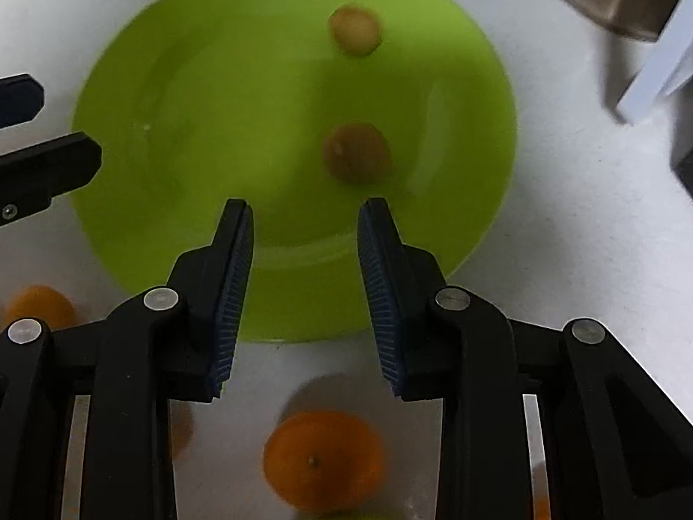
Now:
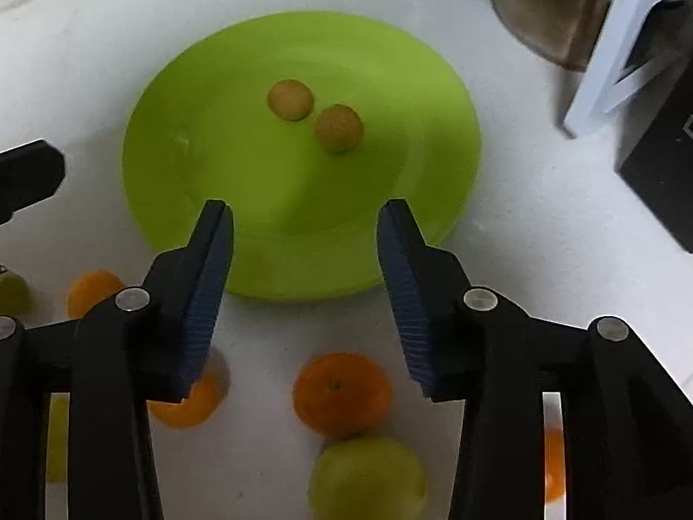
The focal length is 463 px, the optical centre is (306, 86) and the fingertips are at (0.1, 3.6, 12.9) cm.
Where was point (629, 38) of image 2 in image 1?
out of view
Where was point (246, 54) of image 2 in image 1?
[230, 5]
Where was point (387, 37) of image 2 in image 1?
out of view
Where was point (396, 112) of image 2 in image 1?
[411, 82]
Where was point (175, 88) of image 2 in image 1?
[147, 46]
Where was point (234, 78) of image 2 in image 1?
[216, 34]
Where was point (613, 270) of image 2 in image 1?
[665, 297]
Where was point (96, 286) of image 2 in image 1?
[34, 302]
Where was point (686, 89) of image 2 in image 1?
out of view
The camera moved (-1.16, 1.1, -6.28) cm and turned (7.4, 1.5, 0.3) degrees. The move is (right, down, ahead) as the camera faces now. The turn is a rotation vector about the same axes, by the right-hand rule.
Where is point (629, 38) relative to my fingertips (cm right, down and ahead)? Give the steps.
Match in image 1: out of view, so can't triangulate
Estimated depth ≈ 19.9 cm
Right of the camera ≈ 17.0 cm
Down from the camera ≈ -2.5 cm
From the fingertips = (right, down, depth) − fingertips = (17.0, -2.5, 19.9) − (0.1, 3.6, 12.9) = (16.9, -6.1, 7.0) cm
Is that point where the fingertips would close? no
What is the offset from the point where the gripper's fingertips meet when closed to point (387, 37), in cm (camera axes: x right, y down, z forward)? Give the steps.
Match in image 1: out of view, so can't triangulate
Estimated depth ≈ 32.6 cm
Right of the camera = (x − centre x) × depth ÷ focal length = (387 − 306) × 32.6 ÷ 463 = 5.7 cm
Down from the camera = (y − centre y) × depth ÷ focal length = (37 − 86) × 32.6 ÷ 463 = -3.5 cm
From the fingertips = (right, down, depth) − fingertips = (5.7, -3.5, 32.6) − (0.1, 3.6, 12.9) = (5.6, -7.1, 19.7) cm
Is that point where the fingertips would close? no
